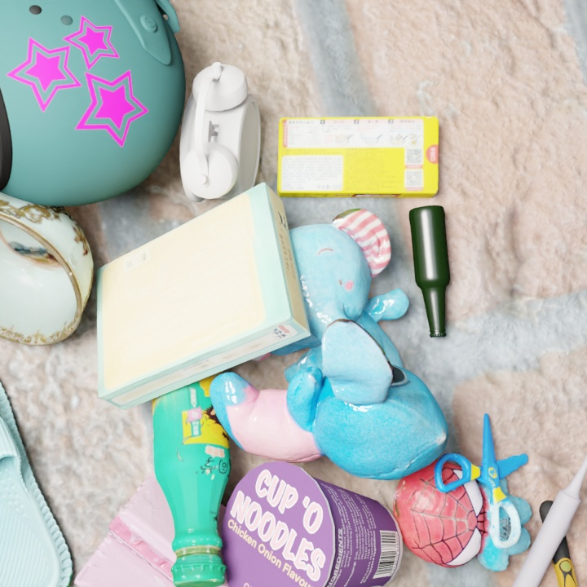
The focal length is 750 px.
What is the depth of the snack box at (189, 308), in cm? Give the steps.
Endpoints: (97, 338), (294, 260)
True size ≈ 18.8 cm
Size in the image = √((294 - 97)² + (338 - 260)²) = 212 px
Depth = focal length × true size / size in the image = 750 × 18.8 / 212 = 66.5 cm
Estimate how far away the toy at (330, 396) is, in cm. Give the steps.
Endpoints: (212, 405), (439, 405)
True size ≈ 18.8 cm
Size in the image = 439 - 212 = 227 px
Depth = focal length × true size / size in the image = 750 × 18.8 / 227 = 62.1 cm
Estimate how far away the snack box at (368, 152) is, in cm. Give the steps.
Endpoints: (278, 156), (439, 156)
True size ≈ 15.7 cm
Size in the image = 439 - 278 = 161 px
Depth = focal length × true size / size in the image = 750 × 15.7 / 161 = 73.1 cm
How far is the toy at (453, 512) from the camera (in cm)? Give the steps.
Endpoints: (392, 513), (530, 513)
True size ≈ 12.4 cm
Size in the image = 530 - 392 = 138 px
Depth = focal length × true size / size in the image = 750 × 12.4 / 138 = 67.4 cm
